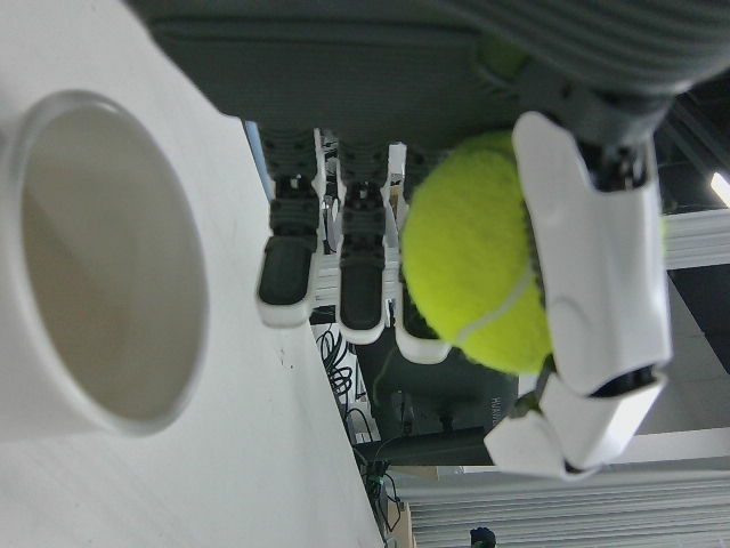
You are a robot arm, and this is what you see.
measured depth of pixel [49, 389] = 11.0 cm
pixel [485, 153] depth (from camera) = 10.4 cm
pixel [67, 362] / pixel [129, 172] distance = 7.1 cm
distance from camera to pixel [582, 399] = 9.1 cm
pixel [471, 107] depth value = 9.7 cm
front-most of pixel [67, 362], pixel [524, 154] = pixel [524, 154]
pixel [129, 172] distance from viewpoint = 17.2 cm
